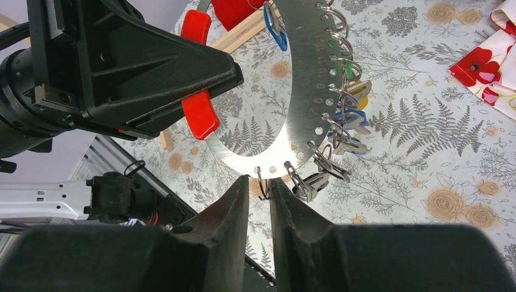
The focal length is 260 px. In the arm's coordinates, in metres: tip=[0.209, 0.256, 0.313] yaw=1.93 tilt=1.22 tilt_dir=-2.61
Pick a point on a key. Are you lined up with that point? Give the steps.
Key: at (317, 180)
Spot straight below the gripper: (259, 181)
Offset right in the picture ≈ 0.028 m
Offset up in the picture ≈ 0.002 m
Picture right, in the arm's axes = (cos(yaw), sin(yaw)) = (cos(1.93), sin(1.93)) = (-0.352, 0.936)
Picture up, in the arm's axes = (-sin(yaw), cos(yaw)) = (-0.936, -0.352)
Move = offset right × picture right + offset up × picture up = 0.028 × (-0.352, 0.936) + 0.002 × (-0.936, -0.352) = (-0.012, 0.026) m
Target = tip + move = (0.209, 0.256) + (-0.012, 0.026) = (0.197, 0.282) m
Distance to move = √((-0.012)² + 0.026²) = 0.029 m
Lined up (within 0.02 m)? 0.029 ≥ 0.02, so no
